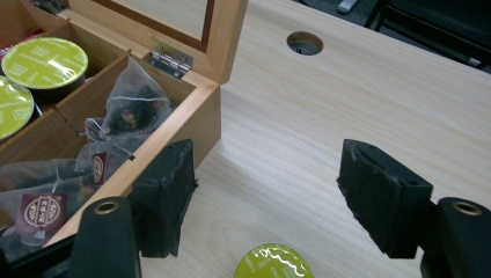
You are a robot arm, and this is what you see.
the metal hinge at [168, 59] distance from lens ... 19.9 centimeters.
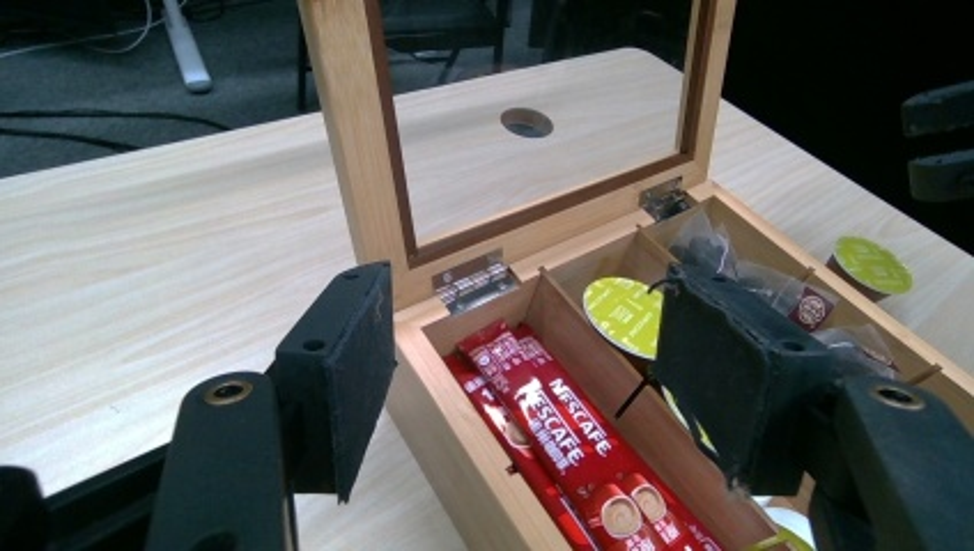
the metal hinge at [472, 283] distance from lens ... 22.8 centimeters.
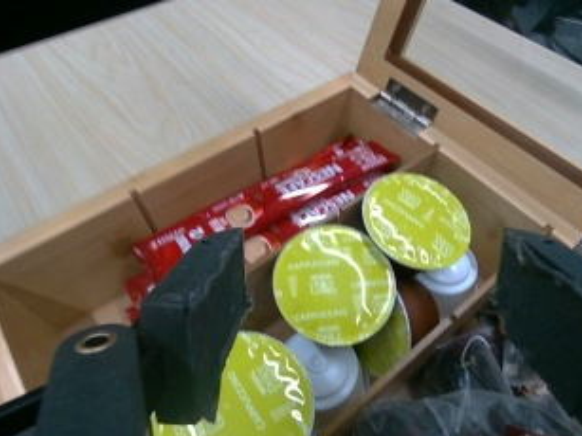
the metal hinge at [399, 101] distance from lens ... 24.3 centimeters.
